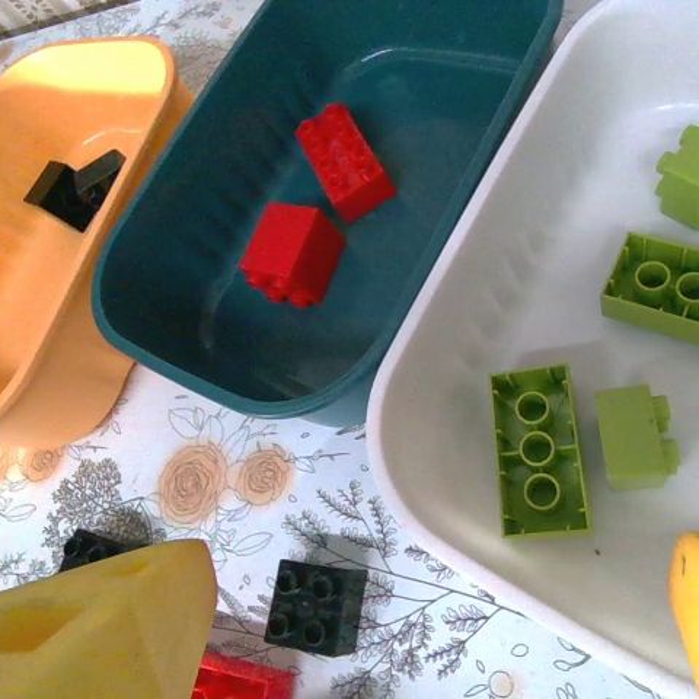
1. what side of the red lego seen at <354, 181> is the gripper on, horizontally speaking, in this image?
A) left
B) right
B
2. Looking through the camera, how would the red lego seen at <354, 181> have to move, left/right, up/down and forward/back, to end up at the green brick seen at <632, 415>?
A) left 111mm, down 110mm, back 94mm
B) right 111mm, up 110mm, back 94mm
C) right 111mm, down 110mm, back 94mm
D) left 111mm, up 110mm, back 94mm
C
